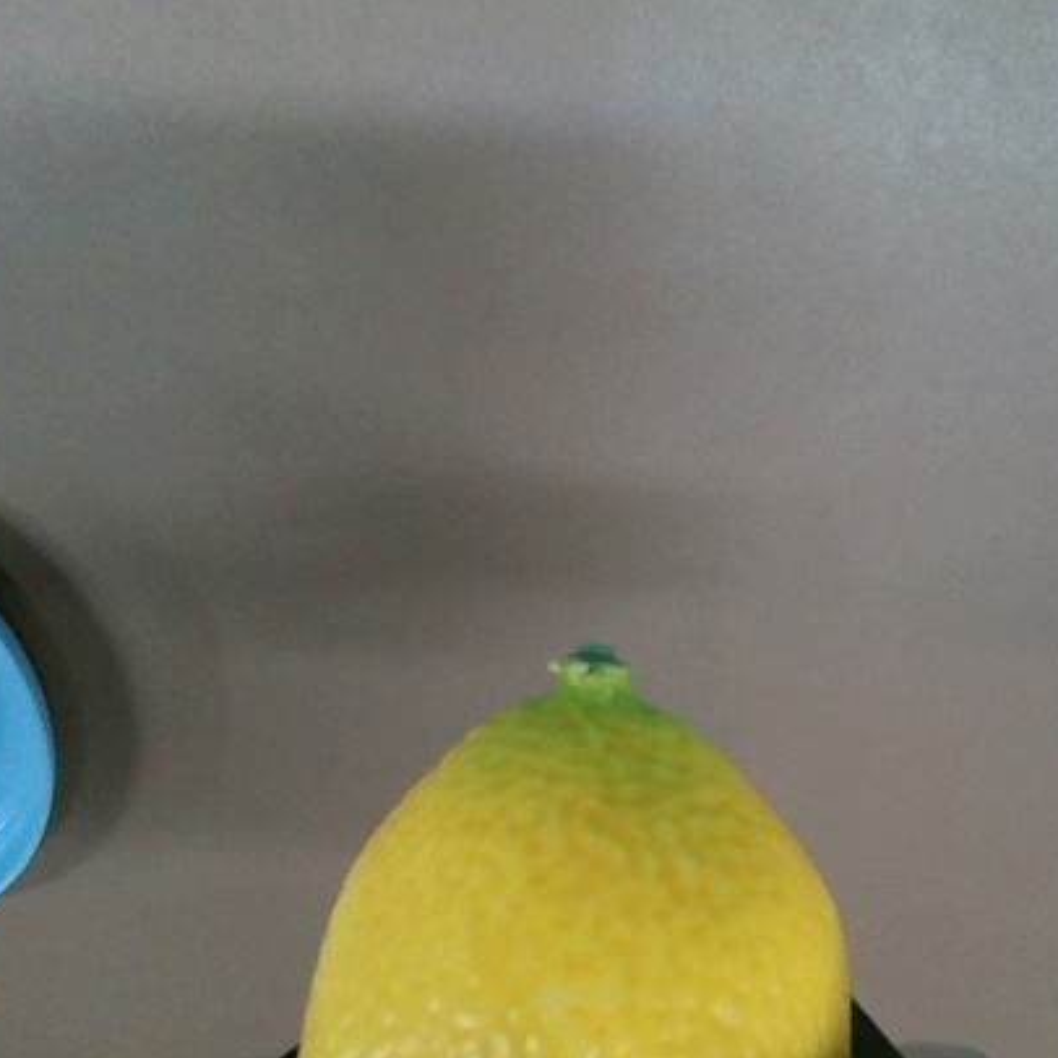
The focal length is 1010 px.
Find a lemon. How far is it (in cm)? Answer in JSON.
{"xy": [577, 1020], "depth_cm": 8.6}
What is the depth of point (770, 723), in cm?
37.3
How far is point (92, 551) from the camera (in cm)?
34.7
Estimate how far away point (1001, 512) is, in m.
0.337
